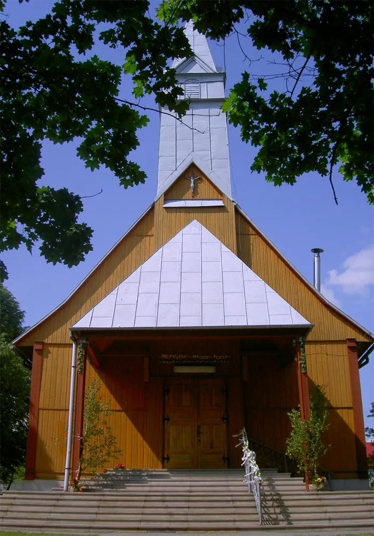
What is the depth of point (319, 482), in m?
10.945
